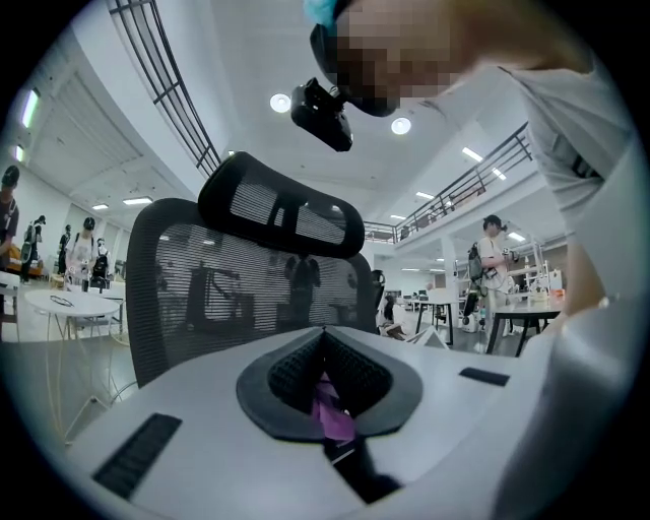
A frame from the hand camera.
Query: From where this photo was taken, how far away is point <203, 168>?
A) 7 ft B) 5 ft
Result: A) 7 ft
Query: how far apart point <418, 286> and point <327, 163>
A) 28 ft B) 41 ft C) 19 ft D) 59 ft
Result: C) 19 ft
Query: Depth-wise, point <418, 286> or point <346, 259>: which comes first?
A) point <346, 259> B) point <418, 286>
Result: A) point <346, 259>
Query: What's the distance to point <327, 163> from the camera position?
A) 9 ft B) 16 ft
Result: B) 16 ft
